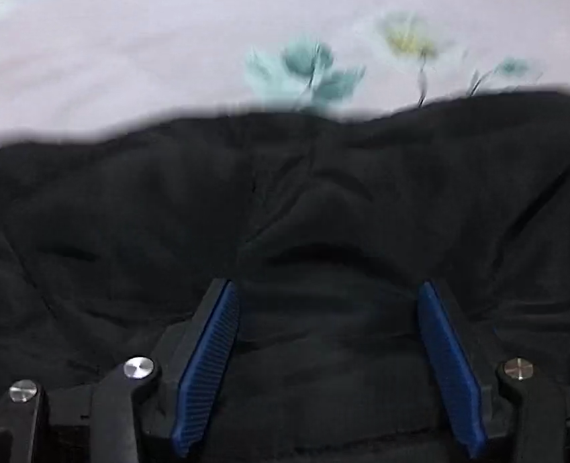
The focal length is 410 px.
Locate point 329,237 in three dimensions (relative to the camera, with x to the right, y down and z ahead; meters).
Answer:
(0.014, 0.002, 0.134)

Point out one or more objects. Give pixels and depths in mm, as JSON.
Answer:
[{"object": "large black quilted jacket", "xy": [331, 224], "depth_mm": 135}, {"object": "pink floral bedsheet", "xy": [211, 3], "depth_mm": 351}]

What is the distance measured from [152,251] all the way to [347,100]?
19.5 cm

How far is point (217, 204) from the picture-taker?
14.7 cm

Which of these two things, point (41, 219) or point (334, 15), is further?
point (334, 15)

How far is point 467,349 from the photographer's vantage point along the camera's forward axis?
0.082 metres

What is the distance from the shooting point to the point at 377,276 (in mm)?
132

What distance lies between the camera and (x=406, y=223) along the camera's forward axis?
0.136 meters

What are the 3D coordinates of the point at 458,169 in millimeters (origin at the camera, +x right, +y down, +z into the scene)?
(63, -22, 140)

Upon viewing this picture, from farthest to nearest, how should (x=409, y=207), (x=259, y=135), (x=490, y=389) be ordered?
(x=259, y=135)
(x=409, y=207)
(x=490, y=389)

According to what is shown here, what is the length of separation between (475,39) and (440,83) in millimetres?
96

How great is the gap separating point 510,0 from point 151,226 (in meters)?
0.490

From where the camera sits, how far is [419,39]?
13.00 inches

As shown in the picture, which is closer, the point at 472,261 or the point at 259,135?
the point at 472,261

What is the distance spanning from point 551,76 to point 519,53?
0.135 ft

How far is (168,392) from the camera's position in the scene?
0.076 metres

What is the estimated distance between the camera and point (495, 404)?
0.218 ft

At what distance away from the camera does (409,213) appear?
0.137m
